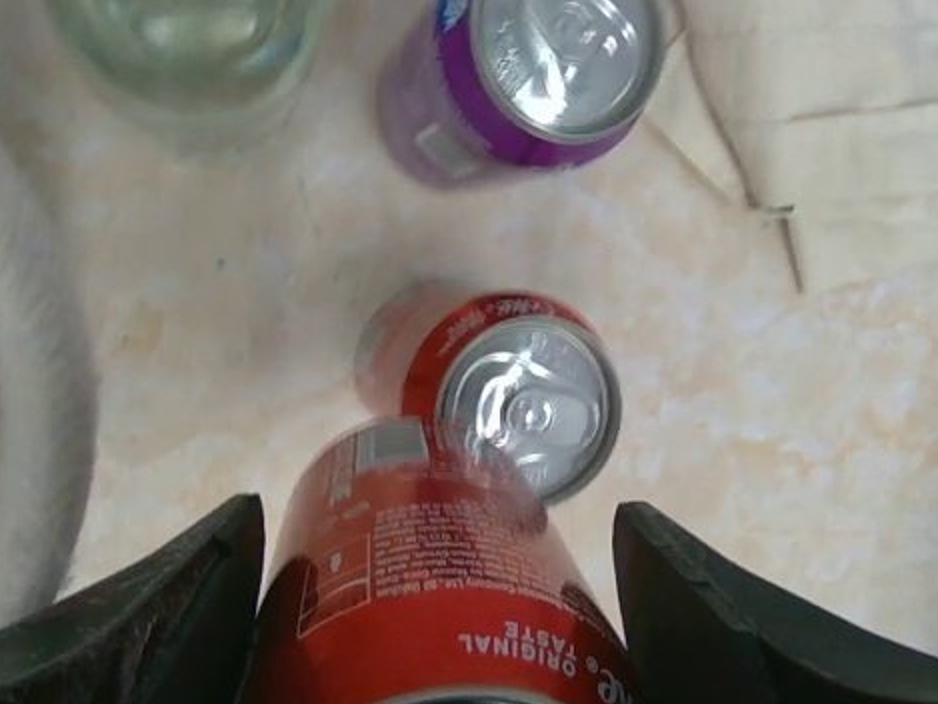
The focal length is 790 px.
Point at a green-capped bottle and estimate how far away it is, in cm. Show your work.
Pixel: (195, 17)
Edge pixels: (61, 33), (321, 33)
Span in pixels = 321 - 61 = 260 px
Physical span ≈ 5.8 cm
Depth = focal length · physical span / span in pixels = 790 · 5.8 / 260 = 17.6 cm
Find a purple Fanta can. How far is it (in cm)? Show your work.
Pixel: (529, 73)
Edge pixels: (436, 3), (624, 135)
Span in pixels = √((624 - 436)² + (135 - 3)²) = 230 px
Physical span ≈ 6.0 cm
Depth = focal length · physical span / span in pixels = 790 · 6.0 / 230 = 20.6 cm
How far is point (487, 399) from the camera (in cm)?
20.7
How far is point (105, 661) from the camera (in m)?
0.076
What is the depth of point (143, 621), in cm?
8.7
